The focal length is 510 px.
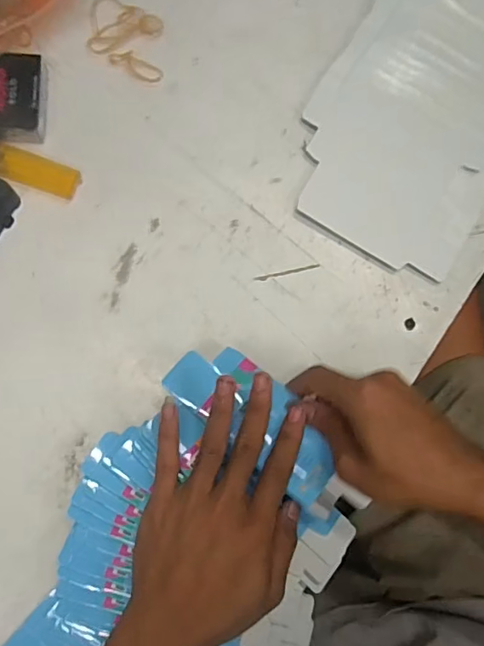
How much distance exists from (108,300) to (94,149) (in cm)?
11.9

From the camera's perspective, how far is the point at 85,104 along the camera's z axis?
0.42 m

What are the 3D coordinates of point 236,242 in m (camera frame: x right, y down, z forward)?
(-0.004, -0.061, 0.408)

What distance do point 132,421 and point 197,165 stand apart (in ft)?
0.68

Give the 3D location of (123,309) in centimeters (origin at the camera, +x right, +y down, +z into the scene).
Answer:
(-8.9, -0.9, 39.0)

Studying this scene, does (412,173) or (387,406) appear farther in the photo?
(412,173)

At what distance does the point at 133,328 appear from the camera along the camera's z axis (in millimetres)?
387

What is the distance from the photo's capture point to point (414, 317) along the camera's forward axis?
0.41m

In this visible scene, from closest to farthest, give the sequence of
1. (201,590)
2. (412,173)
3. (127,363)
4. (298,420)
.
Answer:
1. (201,590)
2. (298,420)
3. (127,363)
4. (412,173)

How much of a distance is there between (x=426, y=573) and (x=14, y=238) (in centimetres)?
42.9

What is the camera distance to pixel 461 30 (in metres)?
0.44

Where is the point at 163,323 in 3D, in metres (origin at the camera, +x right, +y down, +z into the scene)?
(-0.059, 0.001, 0.390)

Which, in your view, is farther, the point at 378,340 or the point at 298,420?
the point at 378,340

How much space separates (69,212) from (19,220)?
0.04m

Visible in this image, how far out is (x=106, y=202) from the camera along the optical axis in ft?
1.34

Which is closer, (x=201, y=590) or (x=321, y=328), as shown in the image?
(x=201, y=590)

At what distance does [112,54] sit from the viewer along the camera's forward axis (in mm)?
427

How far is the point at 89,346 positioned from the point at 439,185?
0.30 m

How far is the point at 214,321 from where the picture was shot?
0.39 metres

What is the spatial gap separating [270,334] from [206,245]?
0.283 ft

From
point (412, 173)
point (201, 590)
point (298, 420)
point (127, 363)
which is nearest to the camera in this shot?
point (201, 590)

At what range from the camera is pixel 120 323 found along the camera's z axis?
1.272 feet

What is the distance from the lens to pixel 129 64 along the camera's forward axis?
427 mm
